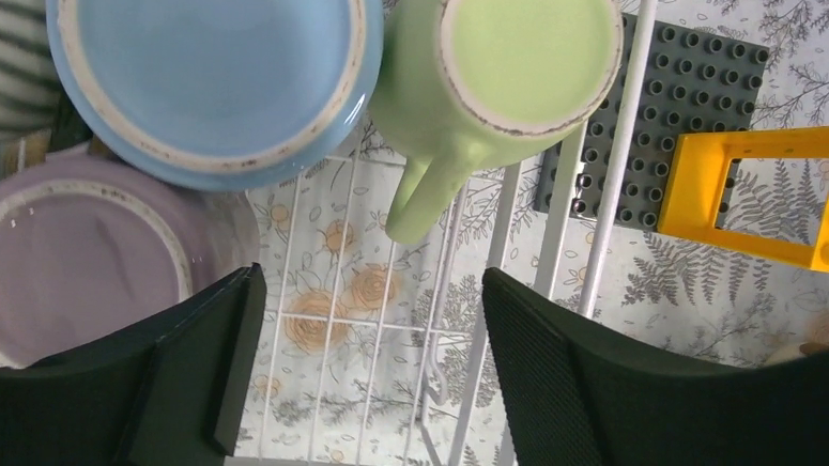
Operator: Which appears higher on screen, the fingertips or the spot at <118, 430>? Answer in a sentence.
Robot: The fingertips are higher in the photo.
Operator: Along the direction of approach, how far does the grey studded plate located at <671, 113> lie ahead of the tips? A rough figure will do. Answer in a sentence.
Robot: For the fingertips to be even with the grey studded plate located at <671, 113>, the arm must advance 6 inches.
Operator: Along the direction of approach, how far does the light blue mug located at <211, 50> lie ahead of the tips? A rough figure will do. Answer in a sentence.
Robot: For the fingertips to be even with the light blue mug located at <211, 50>, the arm must advance 2 inches.
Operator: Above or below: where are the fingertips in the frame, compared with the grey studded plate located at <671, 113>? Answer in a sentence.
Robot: The fingertips appear below the grey studded plate located at <671, 113> in the frame.
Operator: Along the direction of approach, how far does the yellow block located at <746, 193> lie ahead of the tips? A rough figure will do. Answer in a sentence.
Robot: For the fingertips to be even with the yellow block located at <746, 193>, the arm must advance 5 inches.
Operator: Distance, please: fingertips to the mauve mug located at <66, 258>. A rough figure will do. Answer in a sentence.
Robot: The distance from the fingertips to the mauve mug located at <66, 258> is 4 inches.
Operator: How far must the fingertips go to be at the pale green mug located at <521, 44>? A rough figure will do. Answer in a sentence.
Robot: The pale green mug located at <521, 44> is located 3 inches from the end effector's fingertips.
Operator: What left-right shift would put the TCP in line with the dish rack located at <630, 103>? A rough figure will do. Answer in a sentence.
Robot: The lateral move that lines the hand up with the dish rack located at <630, 103> is 3 inches to the right.
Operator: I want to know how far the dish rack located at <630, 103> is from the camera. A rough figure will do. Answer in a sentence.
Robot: The dish rack located at <630, 103> lies at roughly 6 inches from the camera.
